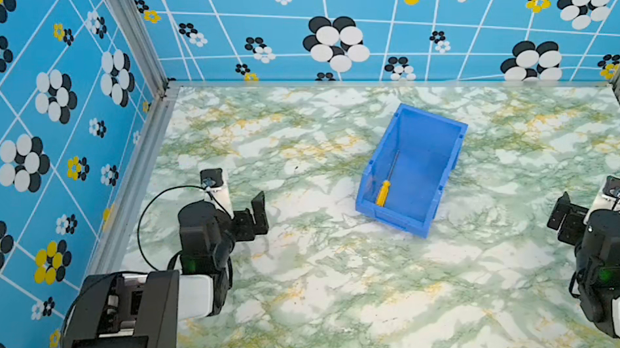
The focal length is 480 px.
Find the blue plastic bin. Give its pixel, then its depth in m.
(417, 152), 1.084 m
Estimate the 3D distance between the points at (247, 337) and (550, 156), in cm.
73.7
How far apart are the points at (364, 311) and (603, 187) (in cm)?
46.2
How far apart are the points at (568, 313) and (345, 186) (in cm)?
48.9
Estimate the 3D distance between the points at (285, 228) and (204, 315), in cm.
32.9
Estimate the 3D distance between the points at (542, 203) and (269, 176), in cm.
58.6
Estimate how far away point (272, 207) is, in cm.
100.5
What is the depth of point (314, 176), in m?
1.049
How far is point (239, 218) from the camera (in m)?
0.838
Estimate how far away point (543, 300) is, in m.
0.879
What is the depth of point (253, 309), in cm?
87.5
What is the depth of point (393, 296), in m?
0.886
